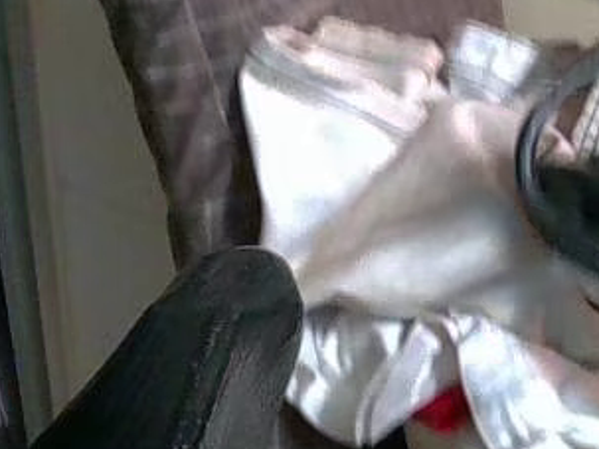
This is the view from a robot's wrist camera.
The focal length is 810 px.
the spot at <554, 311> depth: 12.3 in
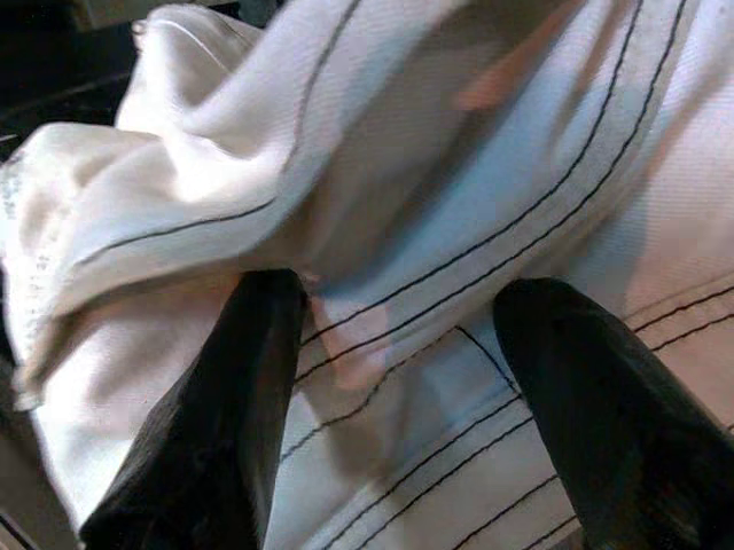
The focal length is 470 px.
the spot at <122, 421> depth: 3.7 in
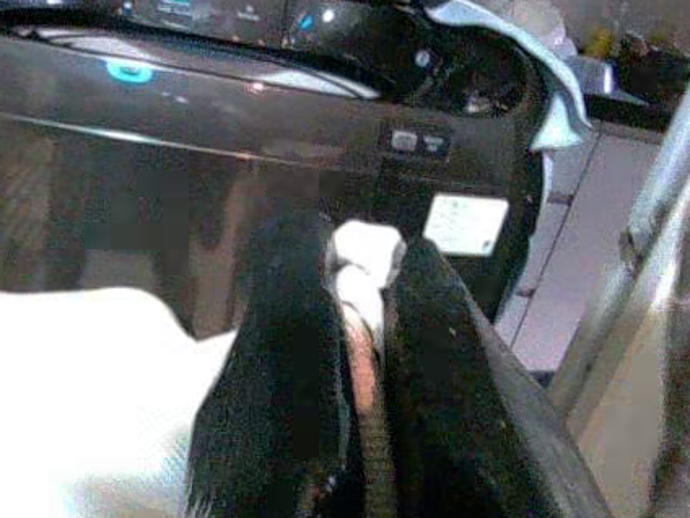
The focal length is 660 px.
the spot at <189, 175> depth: 16.6 in
